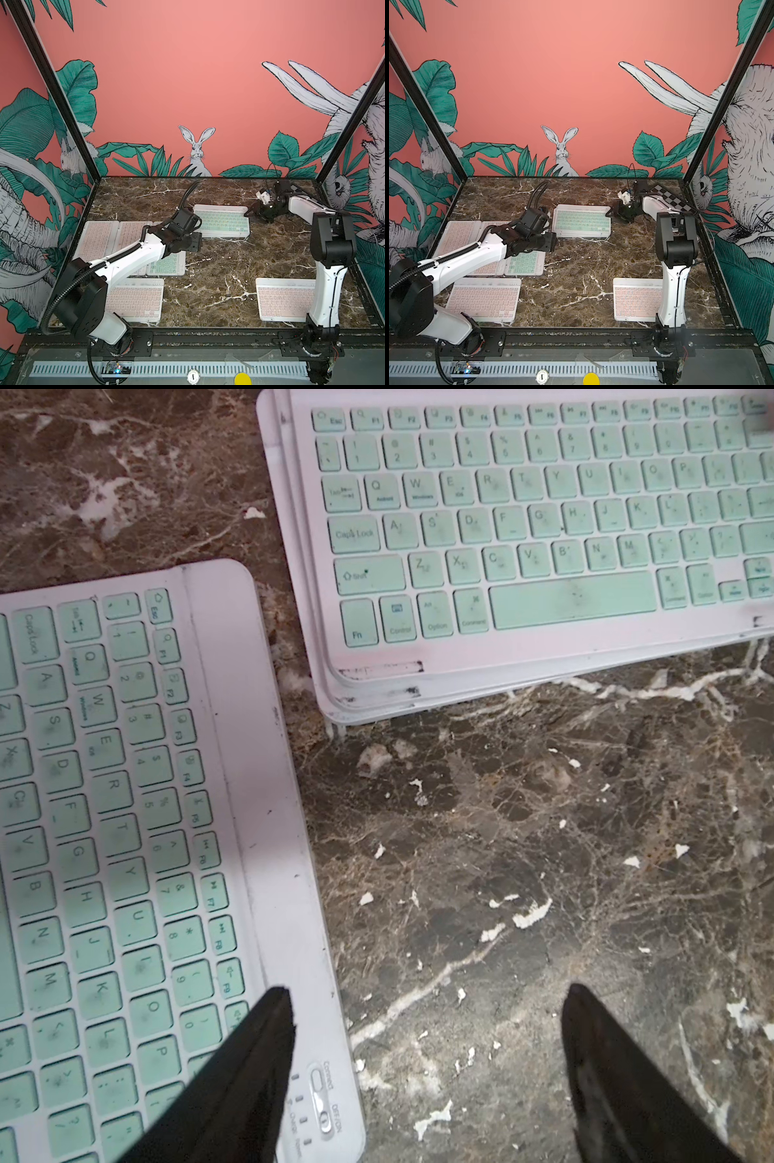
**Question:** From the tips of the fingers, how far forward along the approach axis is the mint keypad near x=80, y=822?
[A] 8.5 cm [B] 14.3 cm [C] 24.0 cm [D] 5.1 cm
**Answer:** A

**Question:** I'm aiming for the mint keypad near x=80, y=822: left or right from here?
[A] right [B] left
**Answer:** B

